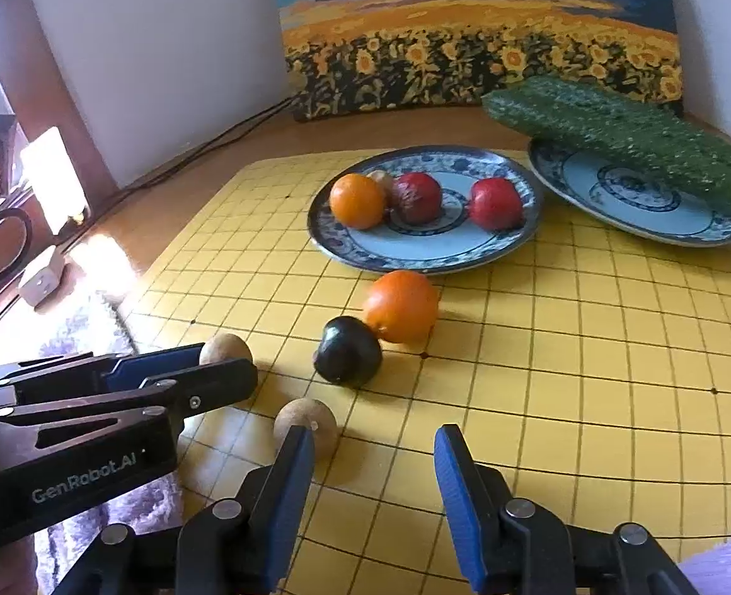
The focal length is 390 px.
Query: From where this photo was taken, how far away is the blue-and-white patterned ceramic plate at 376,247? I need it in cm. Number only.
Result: 22.1
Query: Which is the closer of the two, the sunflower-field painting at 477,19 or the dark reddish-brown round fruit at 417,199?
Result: dark reddish-brown round fruit
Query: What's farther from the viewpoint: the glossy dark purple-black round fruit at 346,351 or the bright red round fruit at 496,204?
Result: bright red round fruit
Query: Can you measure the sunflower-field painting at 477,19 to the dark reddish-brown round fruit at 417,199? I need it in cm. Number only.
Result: 30.3
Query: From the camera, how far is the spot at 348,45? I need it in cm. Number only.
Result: 39.1
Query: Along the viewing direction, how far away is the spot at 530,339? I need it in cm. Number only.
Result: 16.0
